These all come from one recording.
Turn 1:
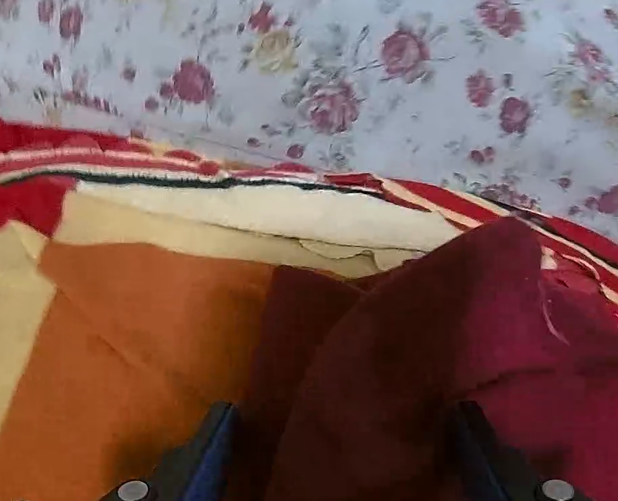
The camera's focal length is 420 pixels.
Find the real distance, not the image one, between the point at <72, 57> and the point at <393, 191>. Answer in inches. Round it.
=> ~8 inches.
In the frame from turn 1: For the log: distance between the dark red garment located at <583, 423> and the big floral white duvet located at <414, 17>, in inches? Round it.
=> ~8 inches.
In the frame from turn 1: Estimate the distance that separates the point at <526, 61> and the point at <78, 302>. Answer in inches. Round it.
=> ~10 inches.
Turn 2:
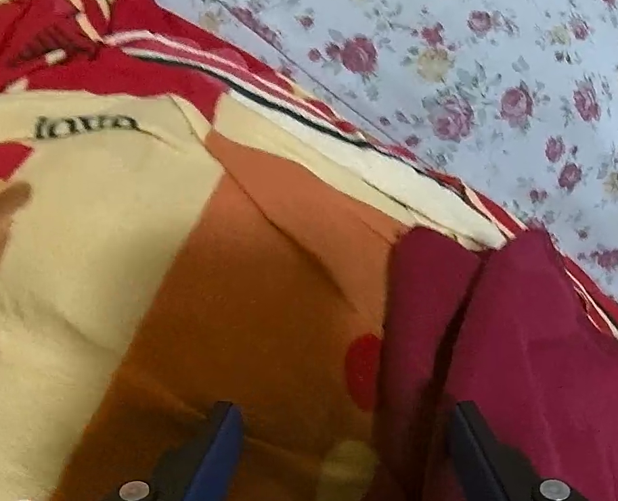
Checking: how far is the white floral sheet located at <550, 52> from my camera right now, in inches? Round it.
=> ~9 inches.
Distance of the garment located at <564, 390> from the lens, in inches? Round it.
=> ~6 inches.
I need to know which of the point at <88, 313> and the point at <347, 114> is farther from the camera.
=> The point at <347, 114>.
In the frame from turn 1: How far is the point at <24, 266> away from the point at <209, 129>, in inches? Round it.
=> ~5 inches.
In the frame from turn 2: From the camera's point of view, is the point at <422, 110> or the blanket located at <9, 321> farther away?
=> The point at <422, 110>.
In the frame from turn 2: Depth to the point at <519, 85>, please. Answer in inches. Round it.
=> ~10 inches.
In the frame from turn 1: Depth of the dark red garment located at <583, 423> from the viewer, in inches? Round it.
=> ~4 inches.
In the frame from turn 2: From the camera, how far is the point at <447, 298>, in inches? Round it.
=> ~7 inches.
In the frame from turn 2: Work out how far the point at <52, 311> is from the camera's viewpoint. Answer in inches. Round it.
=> ~4 inches.
